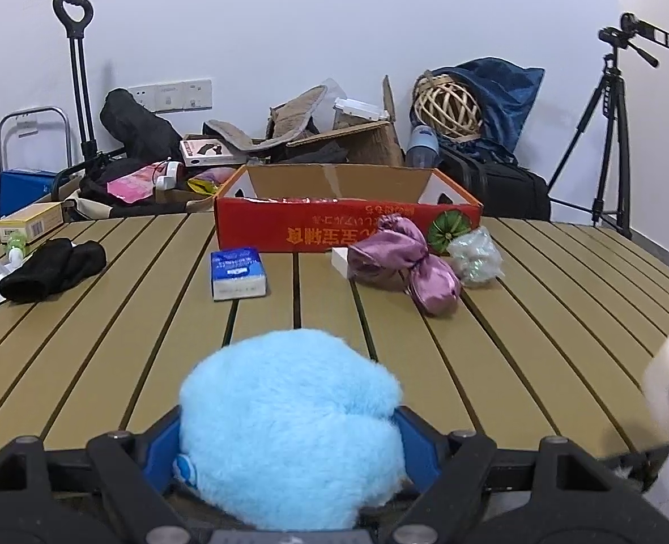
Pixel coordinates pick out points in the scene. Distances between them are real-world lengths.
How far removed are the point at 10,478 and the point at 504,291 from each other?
476 mm

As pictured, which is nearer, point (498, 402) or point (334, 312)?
point (498, 402)

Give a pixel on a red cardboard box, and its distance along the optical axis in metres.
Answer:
[347, 217], 0.511 metres

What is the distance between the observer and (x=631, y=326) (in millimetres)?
394

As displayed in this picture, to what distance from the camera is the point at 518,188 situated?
92.0 cm

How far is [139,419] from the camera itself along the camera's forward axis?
254 millimetres

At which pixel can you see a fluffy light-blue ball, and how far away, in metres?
(290, 424), 0.118 metres

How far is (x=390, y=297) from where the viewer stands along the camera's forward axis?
434 millimetres

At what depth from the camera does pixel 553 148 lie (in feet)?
4.286

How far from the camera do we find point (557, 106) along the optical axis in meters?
1.245

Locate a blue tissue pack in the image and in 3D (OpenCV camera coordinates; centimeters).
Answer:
[237, 273], at (-9.6, 0.1, 41.2)

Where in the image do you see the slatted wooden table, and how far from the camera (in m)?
(126,339), 0.342 m

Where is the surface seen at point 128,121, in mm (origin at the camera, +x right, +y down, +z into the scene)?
(-559, -433, 1029)

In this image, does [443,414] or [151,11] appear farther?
[151,11]

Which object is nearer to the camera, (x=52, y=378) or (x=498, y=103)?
(x=52, y=378)

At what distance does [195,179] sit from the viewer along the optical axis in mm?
805

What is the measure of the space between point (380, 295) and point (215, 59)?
3.320 feet

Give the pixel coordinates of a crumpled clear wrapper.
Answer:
(476, 256)

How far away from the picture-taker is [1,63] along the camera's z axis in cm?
96.2

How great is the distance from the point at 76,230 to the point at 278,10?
870mm

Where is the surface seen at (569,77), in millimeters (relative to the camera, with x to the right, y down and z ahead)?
(830, -689, 1202)

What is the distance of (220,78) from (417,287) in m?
1.019

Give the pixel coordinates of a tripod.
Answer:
(614, 124)
